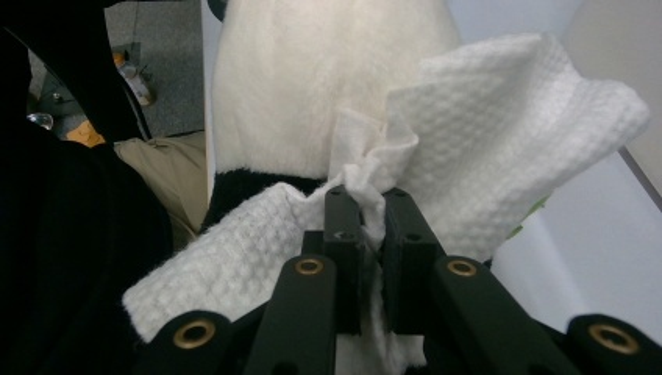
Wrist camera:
Prompt: Does the gap between the lens and the spot at pixel (392, 175) exceed 6 centimetres? Yes or no?
Response: Yes

Prompt: How far away does the spot at pixel (71, 291) sit from the point where this was shot? (Unit: cm) Digits only.
Response: 26.3

Prompt: The spot at pixel (158, 135) — depth? (Unit: cm) Digits only.
Response: 117.3

Prompt: Which is at a greater distance from the camera, the spot at pixel (53, 158) or the spot at pixel (284, 99)?
Response: spot at pixel (53, 158)

Prompt: Given the spot at pixel (128, 67) and the spot at pixel (402, 52), return the one farther from the camera.
Response: spot at pixel (128, 67)

